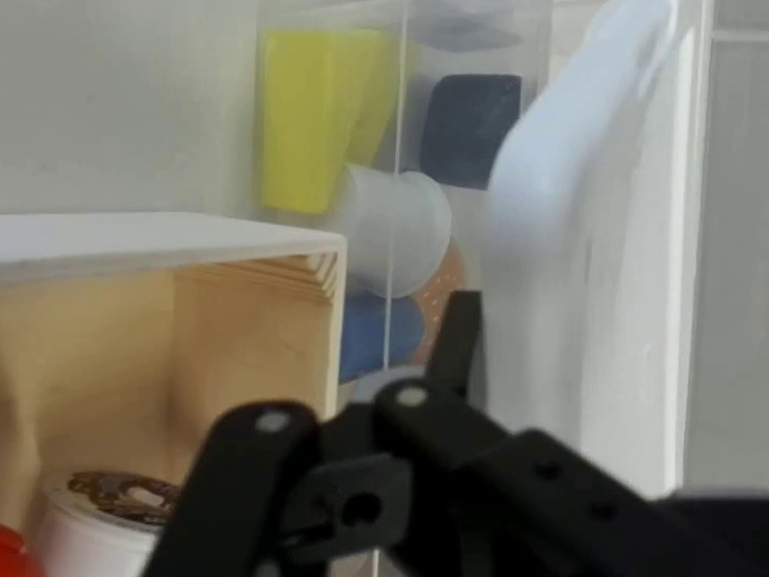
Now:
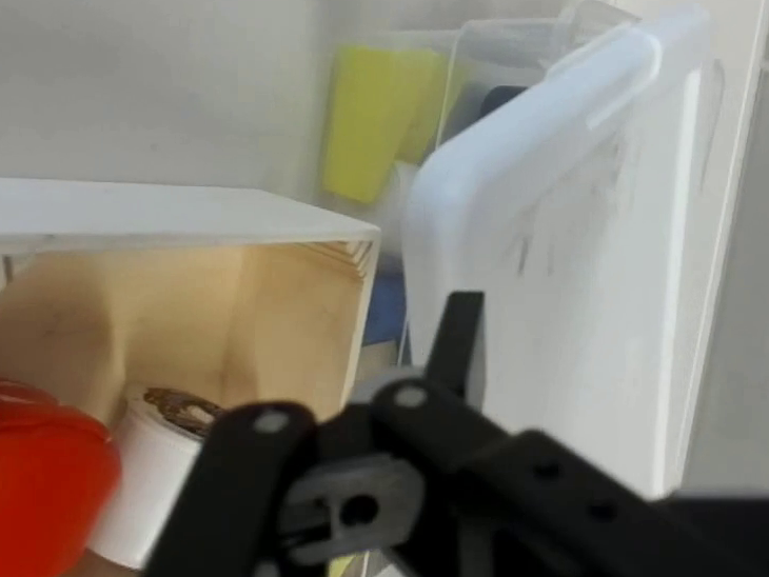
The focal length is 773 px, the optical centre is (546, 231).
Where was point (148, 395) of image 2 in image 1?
[73, 482]
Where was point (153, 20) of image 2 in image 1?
[25, 4]
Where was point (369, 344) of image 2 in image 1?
[346, 381]
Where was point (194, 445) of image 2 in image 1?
[145, 534]
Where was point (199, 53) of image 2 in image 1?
[92, 46]
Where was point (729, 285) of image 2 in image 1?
[706, 273]
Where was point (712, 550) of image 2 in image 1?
on the gripper
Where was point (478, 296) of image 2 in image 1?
on the gripper
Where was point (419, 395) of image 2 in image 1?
on the gripper
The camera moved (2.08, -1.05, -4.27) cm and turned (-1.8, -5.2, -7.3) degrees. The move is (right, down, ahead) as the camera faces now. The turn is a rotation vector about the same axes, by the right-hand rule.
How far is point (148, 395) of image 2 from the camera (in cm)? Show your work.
Same point in image 1: (73, 482)
Lens distortion: small
Without the rotation = (73, 482) rotated by (1.8, 5.2, 7.3) degrees = (143, 390)
Parallax in x = 143 − 148 = -5 px, too small to triangulate
Estimated depth ≈ 25.7 cm
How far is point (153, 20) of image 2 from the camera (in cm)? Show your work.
Same point in image 1: (25, 4)
Lens distortion: small
Without the rotation = (25, 4) rotated by (1.8, 5.2, 7.3) degrees = (149, -67)
Parallax in y = -67 − 20 = -87 px
Pixels from centre = -67 − 231 = -298 px
Depth = (focal length × move down − pixels from centre × move ahead) ÷ parallax = (773 × (-1.05) − (-298) × (-4.27)) ÷ (-87) = (-811.65 − 1272.46) ÷ (-87) = -2084.11 ÷ (-87) = 24.0 cm
